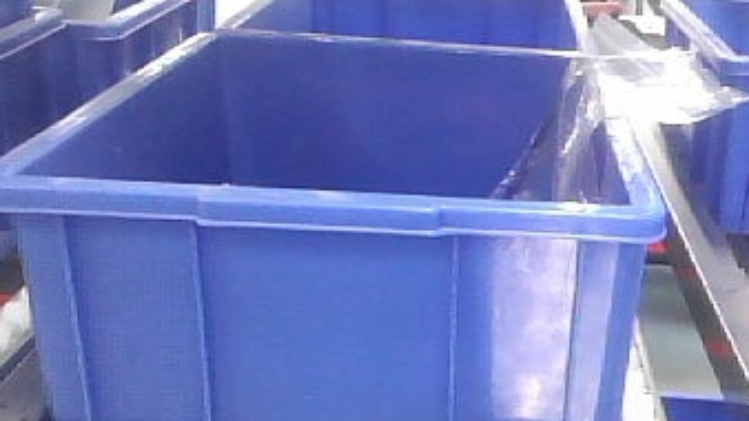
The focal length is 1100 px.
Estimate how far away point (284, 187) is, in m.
0.999
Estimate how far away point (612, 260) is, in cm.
57.7
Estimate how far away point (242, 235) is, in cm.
55.9
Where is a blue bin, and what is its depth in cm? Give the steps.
Location: (273, 253)
Opposite edges: (19, 230), (643, 252)
Span in pixels = sqrt((643 - 19)^2 + (252 - 230)^2) = 624 px
Actual span: about 32.0 cm
Distance = focal length * actual span / span in pixels = 1100 * 32.0 / 624 = 56.4 cm
